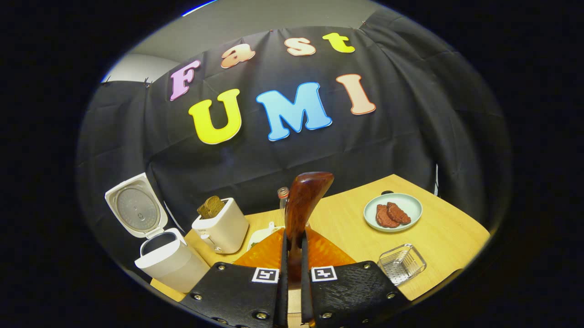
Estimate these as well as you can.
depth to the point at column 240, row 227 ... 50.6 centimetres
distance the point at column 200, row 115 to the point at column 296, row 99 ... 59.3 centimetres
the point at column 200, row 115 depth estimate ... 72.1 centimetres
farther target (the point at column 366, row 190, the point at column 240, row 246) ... the point at column 366, row 190
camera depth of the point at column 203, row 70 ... 66.5 centimetres
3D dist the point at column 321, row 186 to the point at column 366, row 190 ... 62.6 centimetres
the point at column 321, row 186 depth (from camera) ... 9.6 centimetres
